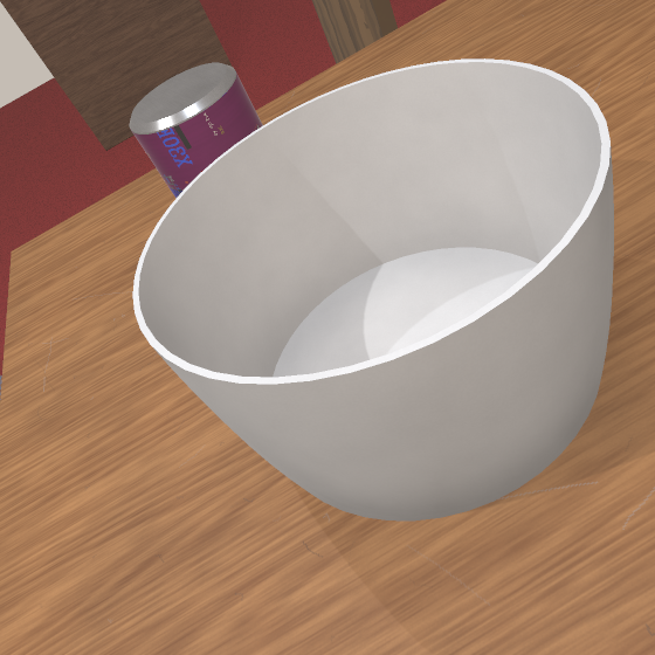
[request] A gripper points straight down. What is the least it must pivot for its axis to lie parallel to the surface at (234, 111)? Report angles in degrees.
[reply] 0
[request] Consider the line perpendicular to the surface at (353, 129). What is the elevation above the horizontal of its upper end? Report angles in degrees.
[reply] 2
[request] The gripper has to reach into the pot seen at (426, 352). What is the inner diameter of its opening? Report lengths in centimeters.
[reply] 18.0
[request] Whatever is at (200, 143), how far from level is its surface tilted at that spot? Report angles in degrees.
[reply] 90
